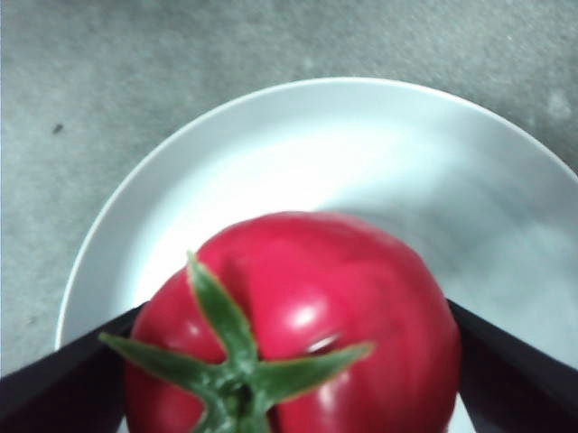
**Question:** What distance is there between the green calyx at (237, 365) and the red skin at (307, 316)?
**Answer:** 1.5 cm

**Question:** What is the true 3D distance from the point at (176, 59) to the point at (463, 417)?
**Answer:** 16.6 cm

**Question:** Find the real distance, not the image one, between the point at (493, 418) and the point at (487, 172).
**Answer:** 7.4 cm

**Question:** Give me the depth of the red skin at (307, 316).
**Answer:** 7.3 cm

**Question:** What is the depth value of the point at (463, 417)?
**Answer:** 13.3 cm

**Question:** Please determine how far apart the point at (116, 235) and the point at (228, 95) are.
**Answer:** 6.7 cm

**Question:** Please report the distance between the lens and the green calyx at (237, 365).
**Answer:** 7.2 cm

